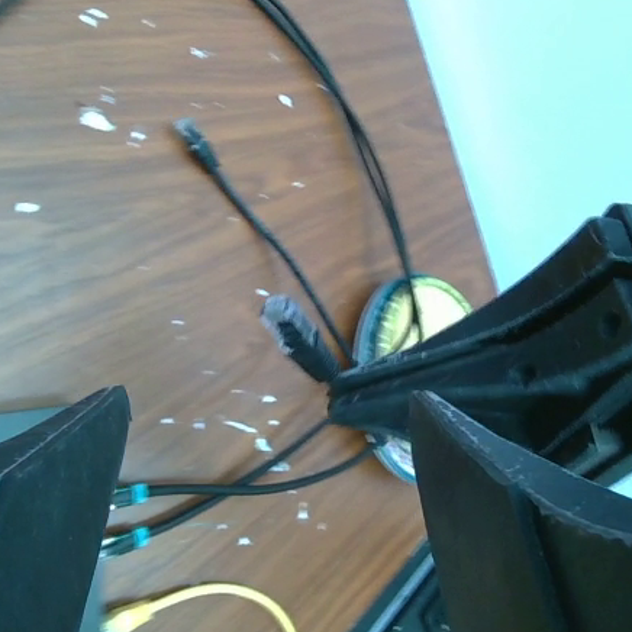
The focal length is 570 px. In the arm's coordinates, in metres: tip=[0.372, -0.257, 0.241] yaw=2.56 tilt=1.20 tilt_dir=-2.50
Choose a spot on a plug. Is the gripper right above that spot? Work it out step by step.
Plug: pixel (292, 329)
Going straight down, the gripper lands at: (11, 420)
Gap right in the picture ≈ 0.035 m
Gap up in the picture ≈ 0.028 m
Picture right, in the arm's axes = (cos(yaw), sin(yaw)) = (cos(2.56), sin(2.56)) = (-0.836, 0.549)
Picture up, in the arm's axes = (-sin(yaw), cos(yaw)) = (-0.549, -0.836)
Move = gap right × picture right + gap up × picture up = 0.035 × (-0.836, 0.549) + 0.028 × (-0.549, -0.836) = (-0.045, -0.004) m
Target = tip + move = (0.372, -0.257) + (-0.045, -0.004) = (0.327, -0.261) m
Distance to move = √((-0.045)² + (-0.004)²) = 0.045 m
Lined up (within 0.02 m)? 0.045 ≥ 0.02, so no
